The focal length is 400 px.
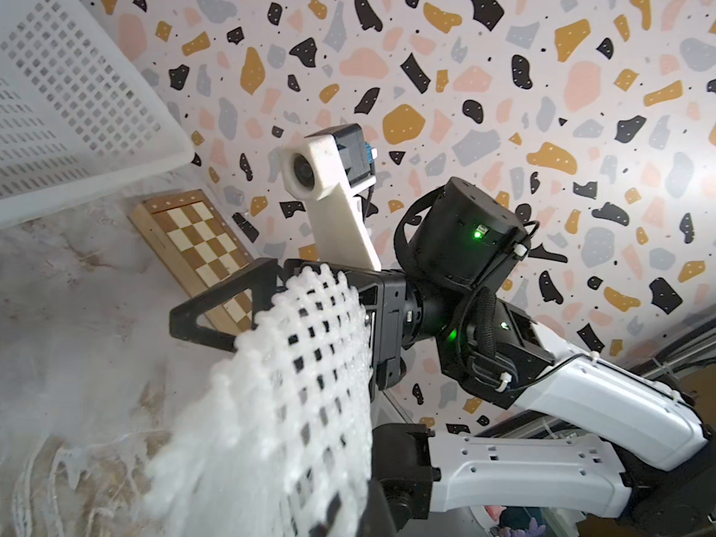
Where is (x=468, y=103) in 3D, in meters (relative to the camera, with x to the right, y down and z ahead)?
(0.166, -0.232, 0.609)

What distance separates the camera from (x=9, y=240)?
1.141 feet

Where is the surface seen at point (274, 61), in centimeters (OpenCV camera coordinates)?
(-13.0, -30.0, 63.0)

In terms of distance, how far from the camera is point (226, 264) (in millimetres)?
523

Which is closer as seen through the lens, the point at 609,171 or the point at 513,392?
the point at 513,392

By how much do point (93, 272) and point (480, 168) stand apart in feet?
1.743

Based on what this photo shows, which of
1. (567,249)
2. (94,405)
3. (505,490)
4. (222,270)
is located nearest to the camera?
(94,405)

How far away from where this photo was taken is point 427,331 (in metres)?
0.301

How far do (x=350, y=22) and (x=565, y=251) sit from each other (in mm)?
469

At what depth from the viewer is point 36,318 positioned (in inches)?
13.06

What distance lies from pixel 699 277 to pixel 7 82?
3.043 ft

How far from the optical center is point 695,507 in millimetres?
378

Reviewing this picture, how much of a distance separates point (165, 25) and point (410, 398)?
720mm

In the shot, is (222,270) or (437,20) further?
(437,20)

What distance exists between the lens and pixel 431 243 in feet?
0.933

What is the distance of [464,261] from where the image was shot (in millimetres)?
274

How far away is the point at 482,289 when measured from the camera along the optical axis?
293 millimetres

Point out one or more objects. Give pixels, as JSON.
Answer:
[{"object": "net", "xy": [288, 398]}]
